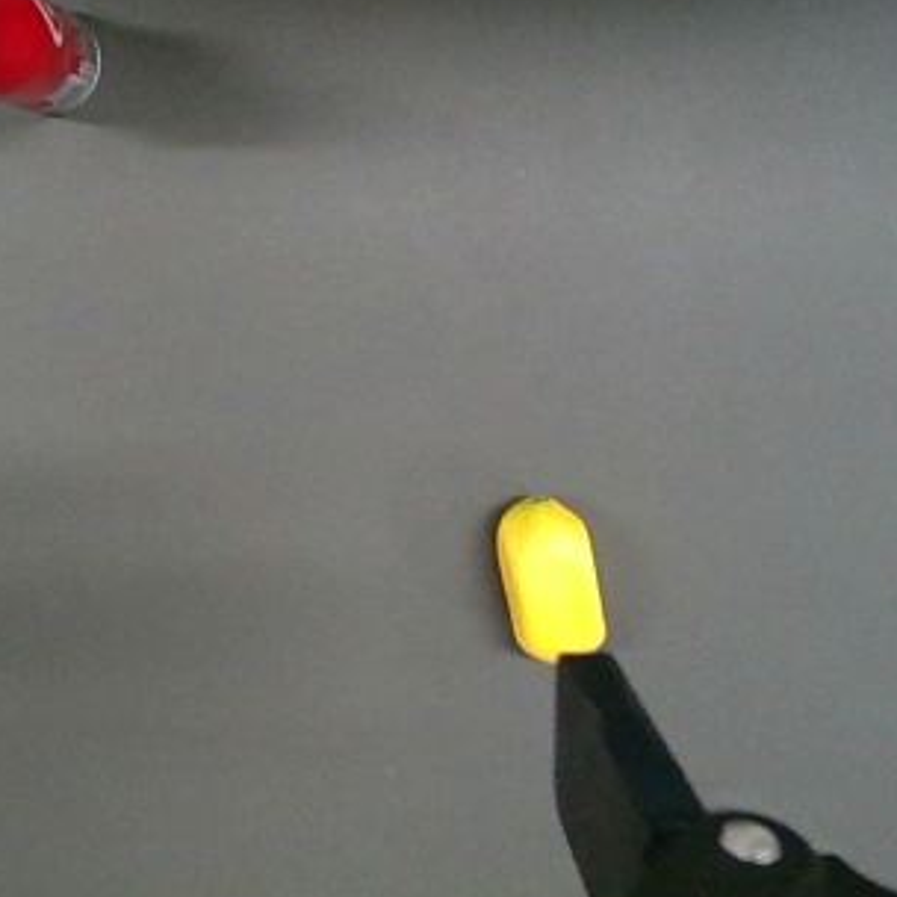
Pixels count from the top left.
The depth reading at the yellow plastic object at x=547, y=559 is 58.0 cm.
